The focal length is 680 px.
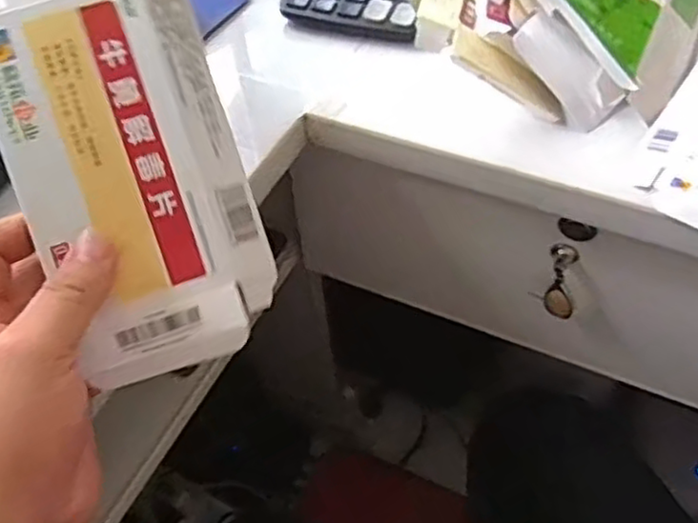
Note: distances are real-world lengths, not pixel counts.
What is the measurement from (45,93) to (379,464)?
84.6 cm

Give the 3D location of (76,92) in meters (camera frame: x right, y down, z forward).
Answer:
(-0.115, -0.071, 0.284)

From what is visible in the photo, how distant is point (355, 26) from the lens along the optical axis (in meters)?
0.51

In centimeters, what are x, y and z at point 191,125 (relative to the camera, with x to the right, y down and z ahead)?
(-6.8, -5.9, 29.4)

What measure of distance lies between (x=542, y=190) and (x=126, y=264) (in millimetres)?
251

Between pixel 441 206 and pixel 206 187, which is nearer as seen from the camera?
pixel 206 187

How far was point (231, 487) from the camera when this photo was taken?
937 mm

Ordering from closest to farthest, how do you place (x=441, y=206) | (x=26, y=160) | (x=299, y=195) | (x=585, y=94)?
1. (x=26, y=160)
2. (x=585, y=94)
3. (x=441, y=206)
4. (x=299, y=195)

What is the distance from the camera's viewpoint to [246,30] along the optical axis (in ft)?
1.83

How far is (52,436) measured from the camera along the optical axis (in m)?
0.24

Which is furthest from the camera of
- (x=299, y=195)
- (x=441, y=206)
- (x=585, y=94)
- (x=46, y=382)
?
(x=299, y=195)

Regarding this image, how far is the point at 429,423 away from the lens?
1104 millimetres

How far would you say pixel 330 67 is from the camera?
527 millimetres

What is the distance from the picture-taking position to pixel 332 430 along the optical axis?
999 millimetres

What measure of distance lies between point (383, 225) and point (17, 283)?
0.32 metres

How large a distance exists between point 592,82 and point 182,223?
28.1 cm

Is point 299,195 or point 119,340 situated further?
point 299,195

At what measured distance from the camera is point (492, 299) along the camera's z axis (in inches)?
22.40

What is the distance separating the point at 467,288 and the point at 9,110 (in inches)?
15.29

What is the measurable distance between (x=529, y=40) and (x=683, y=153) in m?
0.12

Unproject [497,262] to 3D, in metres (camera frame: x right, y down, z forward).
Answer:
(0.116, 0.001, 0.536)

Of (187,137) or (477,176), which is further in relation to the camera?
(477,176)

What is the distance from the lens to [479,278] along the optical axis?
561 mm
